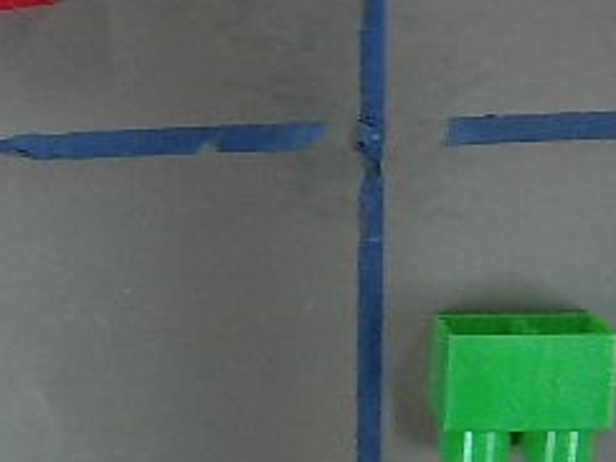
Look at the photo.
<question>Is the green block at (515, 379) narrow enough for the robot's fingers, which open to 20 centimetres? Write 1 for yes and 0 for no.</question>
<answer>1</answer>
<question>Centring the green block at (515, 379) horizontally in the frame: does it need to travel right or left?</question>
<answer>left</answer>
